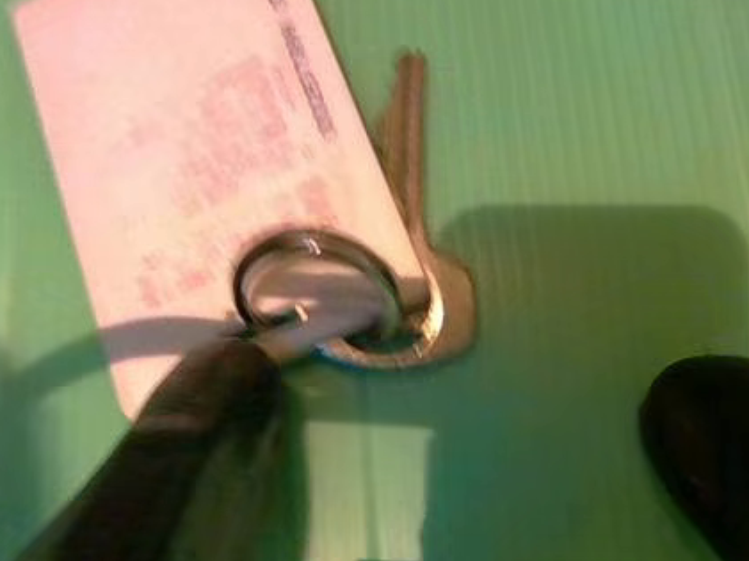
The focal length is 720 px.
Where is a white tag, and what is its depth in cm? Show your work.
Location: (203, 127)
Edges: (59, 183), (351, 99)
Size in the image = sqrt((351 - 59)^2 + (183 - 99)^2) = 304 px
Physical size ≈ 4.8 cm
Depth = focal length * physical size / size in the image = 720 * 4.8 / 304 = 11.4 cm
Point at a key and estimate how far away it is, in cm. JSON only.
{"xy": [436, 332], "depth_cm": 10.4}
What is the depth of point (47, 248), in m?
0.114
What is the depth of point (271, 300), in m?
0.097
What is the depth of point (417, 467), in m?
0.104
